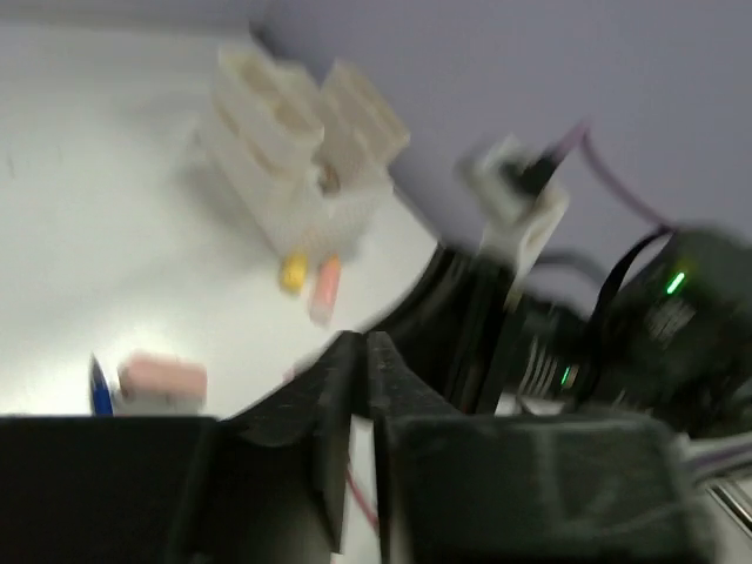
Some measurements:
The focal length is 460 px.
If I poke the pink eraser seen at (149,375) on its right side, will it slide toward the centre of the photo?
No.
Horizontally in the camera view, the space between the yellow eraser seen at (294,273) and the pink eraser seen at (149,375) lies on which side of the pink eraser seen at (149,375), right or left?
Right.
